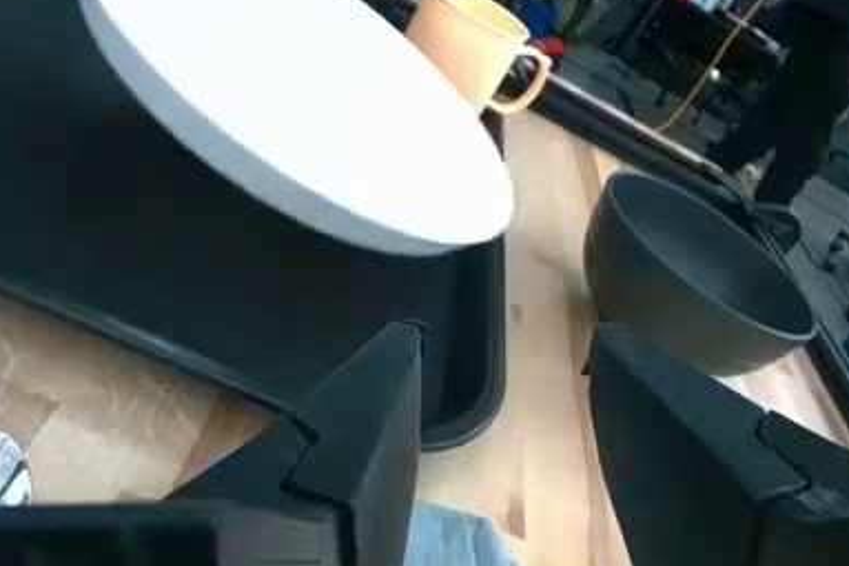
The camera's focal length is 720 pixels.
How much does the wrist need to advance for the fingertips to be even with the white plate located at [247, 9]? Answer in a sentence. Projected onto the approach axis, the distance from the fingertips to the white plate located at [247, 9] comes to 36.1 centimetres.
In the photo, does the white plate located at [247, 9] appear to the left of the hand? Yep.
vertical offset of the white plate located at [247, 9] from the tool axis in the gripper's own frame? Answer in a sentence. In the end effector frame, the vertical misalignment between the approach axis and the white plate located at [247, 9] is 3.4 centimetres up.
